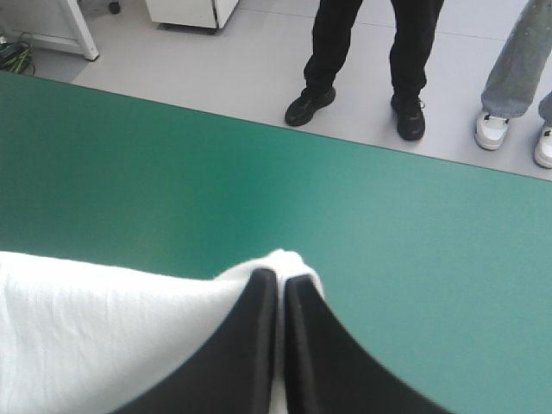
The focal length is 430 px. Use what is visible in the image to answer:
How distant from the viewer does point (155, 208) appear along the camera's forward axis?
2.053 ft

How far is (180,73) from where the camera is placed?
210.9 centimetres

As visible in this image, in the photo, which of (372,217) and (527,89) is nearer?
(372,217)

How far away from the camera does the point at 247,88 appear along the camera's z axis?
2.007m

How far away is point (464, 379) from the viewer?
461 mm

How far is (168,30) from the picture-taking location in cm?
234.9

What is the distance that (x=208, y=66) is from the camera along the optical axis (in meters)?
2.128

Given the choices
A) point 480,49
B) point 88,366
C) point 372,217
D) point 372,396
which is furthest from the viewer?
point 480,49

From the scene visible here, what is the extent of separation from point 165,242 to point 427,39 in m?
1.159

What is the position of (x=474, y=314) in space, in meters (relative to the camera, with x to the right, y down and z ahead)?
(0.234, 0.149, 0.503)

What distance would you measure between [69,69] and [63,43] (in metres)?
0.164

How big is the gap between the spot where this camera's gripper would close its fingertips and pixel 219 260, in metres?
0.455

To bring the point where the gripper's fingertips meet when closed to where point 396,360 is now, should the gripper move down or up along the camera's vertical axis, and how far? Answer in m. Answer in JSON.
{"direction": "down", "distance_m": 0.161}

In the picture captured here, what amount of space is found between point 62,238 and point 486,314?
22.06 inches

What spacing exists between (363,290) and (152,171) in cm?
36.7

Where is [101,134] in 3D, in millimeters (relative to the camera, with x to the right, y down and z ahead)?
(-293, -88, 726)

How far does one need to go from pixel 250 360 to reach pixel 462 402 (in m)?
0.466

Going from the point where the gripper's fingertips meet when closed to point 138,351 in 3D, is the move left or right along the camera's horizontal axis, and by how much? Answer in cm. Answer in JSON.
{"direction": "left", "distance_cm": 4.5}

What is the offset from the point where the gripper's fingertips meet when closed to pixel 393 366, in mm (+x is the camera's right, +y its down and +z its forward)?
(130, 166, 352)

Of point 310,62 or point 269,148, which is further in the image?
point 310,62

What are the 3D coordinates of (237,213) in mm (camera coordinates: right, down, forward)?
(-53, 38, 611)

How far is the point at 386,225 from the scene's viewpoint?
584 mm

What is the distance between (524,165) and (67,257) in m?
1.571

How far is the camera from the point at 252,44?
2.219 metres

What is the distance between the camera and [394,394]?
0.211 feet

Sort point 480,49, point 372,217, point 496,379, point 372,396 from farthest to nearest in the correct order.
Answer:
point 480,49 > point 372,217 > point 496,379 > point 372,396

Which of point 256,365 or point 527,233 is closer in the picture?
point 256,365
